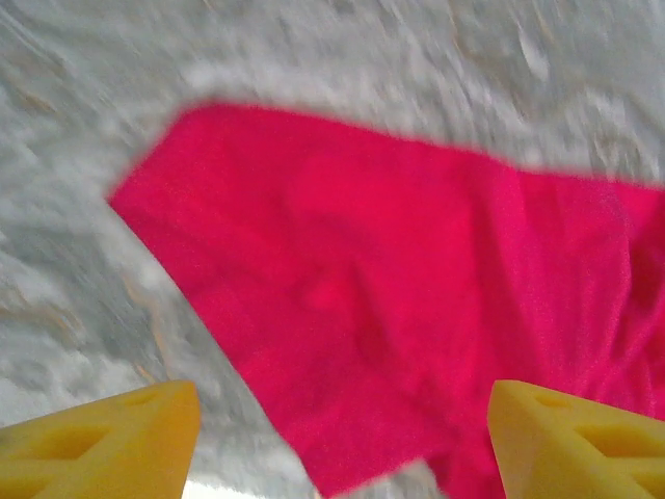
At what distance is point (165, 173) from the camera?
8.26 inches

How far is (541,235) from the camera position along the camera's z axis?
0.807 feet

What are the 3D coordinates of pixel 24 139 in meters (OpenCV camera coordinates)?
(-0.151, -0.053, 0.195)

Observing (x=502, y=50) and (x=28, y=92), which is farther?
(x=502, y=50)

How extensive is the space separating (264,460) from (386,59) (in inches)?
9.46

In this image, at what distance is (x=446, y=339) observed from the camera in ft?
0.750

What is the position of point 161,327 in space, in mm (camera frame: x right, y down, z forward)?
(-93, 41, 214)

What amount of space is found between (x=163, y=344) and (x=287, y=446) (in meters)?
0.091

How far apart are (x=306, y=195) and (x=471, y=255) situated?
0.100 meters

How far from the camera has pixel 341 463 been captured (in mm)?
233

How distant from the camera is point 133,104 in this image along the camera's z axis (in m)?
0.205

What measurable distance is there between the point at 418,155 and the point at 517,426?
7.29 inches

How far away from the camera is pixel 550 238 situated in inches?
9.69

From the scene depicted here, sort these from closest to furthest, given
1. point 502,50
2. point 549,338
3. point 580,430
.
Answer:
point 580,430 < point 549,338 < point 502,50

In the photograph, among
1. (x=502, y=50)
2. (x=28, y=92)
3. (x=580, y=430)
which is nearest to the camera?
(x=580, y=430)

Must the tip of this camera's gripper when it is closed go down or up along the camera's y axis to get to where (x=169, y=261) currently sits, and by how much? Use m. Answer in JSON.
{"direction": "up", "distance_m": 0.029}

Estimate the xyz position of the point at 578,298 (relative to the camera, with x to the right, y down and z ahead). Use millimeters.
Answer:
(140, 28, 236)

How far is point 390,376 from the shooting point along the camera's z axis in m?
0.227

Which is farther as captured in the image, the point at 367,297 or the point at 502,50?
the point at 502,50

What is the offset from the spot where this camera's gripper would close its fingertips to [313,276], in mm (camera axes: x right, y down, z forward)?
(-15, -21, 132)

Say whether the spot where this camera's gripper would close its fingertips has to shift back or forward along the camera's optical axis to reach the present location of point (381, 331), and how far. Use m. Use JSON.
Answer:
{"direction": "forward", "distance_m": 0.131}

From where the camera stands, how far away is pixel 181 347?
0.217 meters

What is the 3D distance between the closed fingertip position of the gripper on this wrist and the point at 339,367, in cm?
13.7

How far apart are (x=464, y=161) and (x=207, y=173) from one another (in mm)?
149

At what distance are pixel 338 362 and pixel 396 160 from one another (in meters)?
0.120

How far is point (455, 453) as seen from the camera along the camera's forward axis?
23.6 cm
